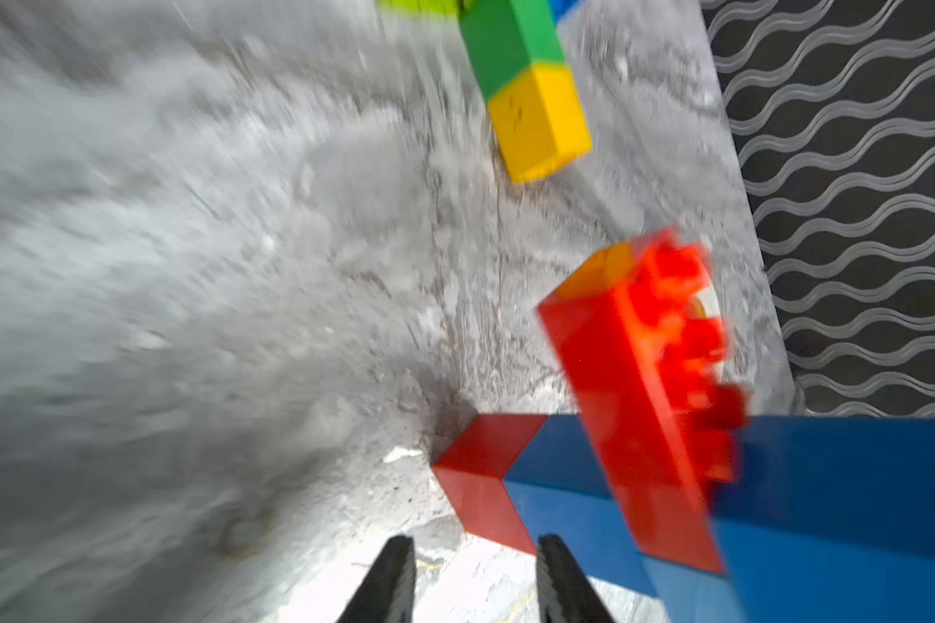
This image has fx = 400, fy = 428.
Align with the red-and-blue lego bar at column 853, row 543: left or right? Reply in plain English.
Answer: In the photo, the red-and-blue lego bar at column 853, row 543 is found to the right of the gripper.
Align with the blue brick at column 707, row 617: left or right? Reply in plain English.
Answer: In the photo, the blue brick at column 707, row 617 is found to the right of the gripper.
